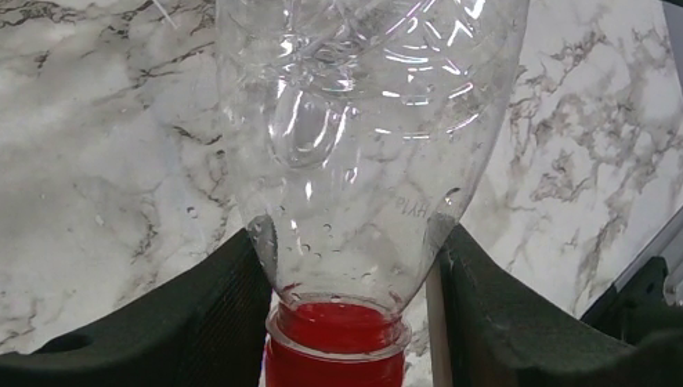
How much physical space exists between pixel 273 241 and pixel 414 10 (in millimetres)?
49

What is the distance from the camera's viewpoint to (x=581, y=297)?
48.7cm

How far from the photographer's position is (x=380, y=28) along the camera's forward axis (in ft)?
0.317

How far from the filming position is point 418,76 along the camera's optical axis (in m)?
0.100

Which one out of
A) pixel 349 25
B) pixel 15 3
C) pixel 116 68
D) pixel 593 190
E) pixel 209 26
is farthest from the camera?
pixel 593 190

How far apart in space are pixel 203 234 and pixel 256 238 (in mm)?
171

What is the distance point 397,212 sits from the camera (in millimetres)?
109

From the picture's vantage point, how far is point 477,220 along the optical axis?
40.6 cm

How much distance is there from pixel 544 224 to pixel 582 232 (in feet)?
0.191

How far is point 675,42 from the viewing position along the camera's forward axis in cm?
66.3

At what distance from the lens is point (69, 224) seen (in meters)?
0.245

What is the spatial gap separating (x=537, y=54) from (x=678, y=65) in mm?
327

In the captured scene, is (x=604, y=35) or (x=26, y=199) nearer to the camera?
(x=26, y=199)

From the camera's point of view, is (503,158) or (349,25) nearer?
(349,25)

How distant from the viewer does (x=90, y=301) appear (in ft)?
0.819

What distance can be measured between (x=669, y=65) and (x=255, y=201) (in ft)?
2.141

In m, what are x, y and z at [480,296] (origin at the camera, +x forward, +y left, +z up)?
(0.092, -0.022, -0.016)

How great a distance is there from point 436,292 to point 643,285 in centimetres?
51.4

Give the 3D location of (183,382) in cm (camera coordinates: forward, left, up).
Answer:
(6.9, 1.7, -2.1)

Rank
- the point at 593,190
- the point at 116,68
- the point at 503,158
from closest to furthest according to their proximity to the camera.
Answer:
the point at 116,68 < the point at 503,158 < the point at 593,190

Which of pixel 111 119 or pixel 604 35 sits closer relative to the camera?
pixel 111 119

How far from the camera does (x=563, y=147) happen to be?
1.574 ft

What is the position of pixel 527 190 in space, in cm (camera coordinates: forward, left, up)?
(44.5, -14.0, 0.3)
